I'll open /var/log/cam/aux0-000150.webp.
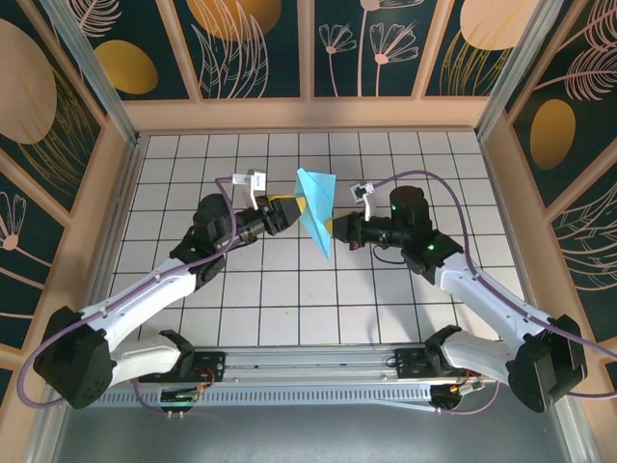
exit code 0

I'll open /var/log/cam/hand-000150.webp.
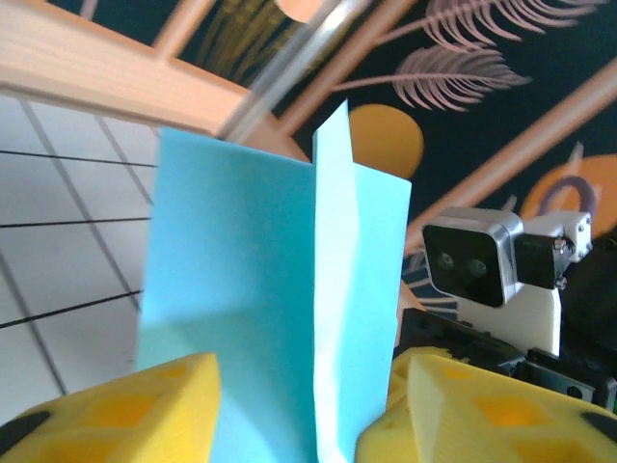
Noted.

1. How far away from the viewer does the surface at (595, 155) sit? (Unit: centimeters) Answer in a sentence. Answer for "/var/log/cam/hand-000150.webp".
Measured from the camera, the surface at (595, 155) is 58 centimeters away.
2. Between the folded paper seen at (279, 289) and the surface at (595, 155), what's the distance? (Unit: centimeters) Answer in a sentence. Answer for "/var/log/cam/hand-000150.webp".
Taking depth into account, the folded paper seen at (279, 289) and the surface at (595, 155) are 66 centimeters apart.
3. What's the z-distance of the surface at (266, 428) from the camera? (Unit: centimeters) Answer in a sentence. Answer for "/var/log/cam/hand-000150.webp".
The depth of the surface at (266, 428) is 13 centimeters.
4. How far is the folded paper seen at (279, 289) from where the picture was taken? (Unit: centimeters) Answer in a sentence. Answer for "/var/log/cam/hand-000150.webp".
The z-distance from the camera to the folded paper seen at (279, 289) is 12 centimeters.
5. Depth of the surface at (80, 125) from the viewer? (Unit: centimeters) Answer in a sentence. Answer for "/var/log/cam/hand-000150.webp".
The distance between the lens and the surface at (80, 125) is 52 centimeters.
